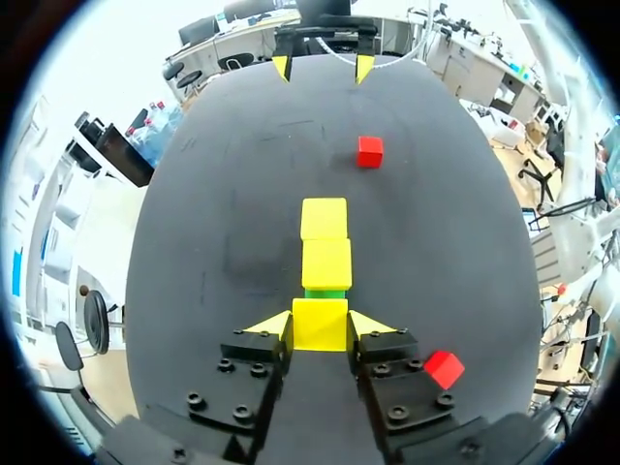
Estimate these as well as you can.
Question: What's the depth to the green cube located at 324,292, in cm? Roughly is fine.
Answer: That's 13 cm.

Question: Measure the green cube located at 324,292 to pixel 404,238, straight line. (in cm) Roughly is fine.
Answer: About 14 cm, straight-line.

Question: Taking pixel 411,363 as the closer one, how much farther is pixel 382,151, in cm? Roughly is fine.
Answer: Around 17 cm, I think.

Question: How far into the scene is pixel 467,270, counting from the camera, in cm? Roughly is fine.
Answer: That's 20 cm.

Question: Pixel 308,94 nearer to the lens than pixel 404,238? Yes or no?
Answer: No

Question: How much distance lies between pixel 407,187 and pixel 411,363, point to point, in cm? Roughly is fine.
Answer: Estimated: 23 cm.

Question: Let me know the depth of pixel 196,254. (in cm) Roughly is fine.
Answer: 23 cm or so.

